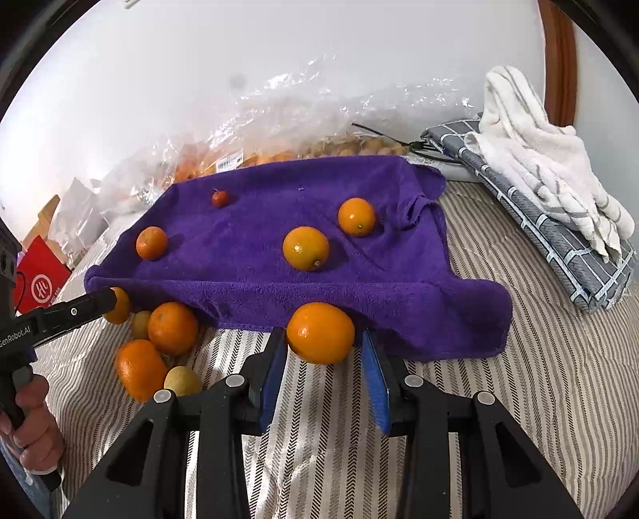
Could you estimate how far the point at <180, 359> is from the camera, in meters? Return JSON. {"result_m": 0.148}
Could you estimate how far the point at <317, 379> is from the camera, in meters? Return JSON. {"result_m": 0.130}
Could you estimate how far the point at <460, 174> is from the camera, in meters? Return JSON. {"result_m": 0.265}
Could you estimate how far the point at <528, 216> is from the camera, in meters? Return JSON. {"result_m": 0.162}
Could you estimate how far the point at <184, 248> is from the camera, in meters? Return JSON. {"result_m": 0.238}
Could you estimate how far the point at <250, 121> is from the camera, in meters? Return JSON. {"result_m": 0.342}
